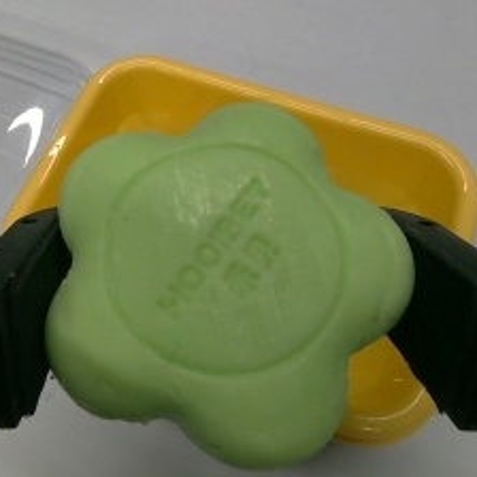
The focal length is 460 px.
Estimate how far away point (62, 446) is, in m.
0.147
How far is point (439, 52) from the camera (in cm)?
19.7
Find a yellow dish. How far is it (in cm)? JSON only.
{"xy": [395, 162], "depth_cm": 14.8}
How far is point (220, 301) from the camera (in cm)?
6.7
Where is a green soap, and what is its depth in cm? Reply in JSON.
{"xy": [239, 280], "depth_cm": 6.8}
